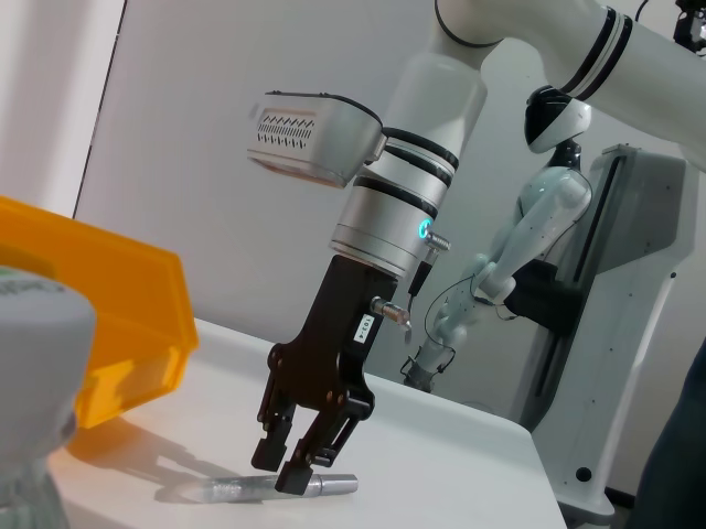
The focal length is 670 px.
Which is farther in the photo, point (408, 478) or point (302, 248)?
point (302, 248)

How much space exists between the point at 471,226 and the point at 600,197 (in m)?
0.425

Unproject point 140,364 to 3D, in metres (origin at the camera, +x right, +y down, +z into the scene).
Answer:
(-0.133, 0.063, 0.438)

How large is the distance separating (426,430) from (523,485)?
0.348 feet

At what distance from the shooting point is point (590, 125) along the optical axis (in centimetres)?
224.3

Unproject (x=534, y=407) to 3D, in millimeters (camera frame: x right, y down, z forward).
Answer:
(560, 415, 2005)

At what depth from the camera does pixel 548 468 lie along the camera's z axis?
77.51 inches

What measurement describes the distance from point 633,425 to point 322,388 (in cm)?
258.1

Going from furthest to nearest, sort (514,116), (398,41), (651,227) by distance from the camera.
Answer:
(514,116) > (651,227) > (398,41)

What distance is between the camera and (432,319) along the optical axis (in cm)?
221.7

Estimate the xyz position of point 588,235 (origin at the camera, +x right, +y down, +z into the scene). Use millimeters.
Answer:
(702, -94, 1957)

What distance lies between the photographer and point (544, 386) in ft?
6.544

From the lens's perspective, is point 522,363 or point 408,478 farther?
point 522,363

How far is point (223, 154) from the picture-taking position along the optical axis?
2.703 feet

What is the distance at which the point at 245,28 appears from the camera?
80.1 centimetres

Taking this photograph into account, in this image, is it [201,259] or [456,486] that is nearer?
[456,486]

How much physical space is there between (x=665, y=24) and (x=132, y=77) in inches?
83.09

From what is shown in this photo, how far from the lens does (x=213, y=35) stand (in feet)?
2.641

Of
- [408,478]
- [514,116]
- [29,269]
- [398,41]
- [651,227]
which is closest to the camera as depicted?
[29,269]

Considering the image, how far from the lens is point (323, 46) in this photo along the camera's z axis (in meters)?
0.799

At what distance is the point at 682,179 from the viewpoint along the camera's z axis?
1.793 meters

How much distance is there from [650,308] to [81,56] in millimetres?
1596

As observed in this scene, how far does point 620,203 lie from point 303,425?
5.089 ft
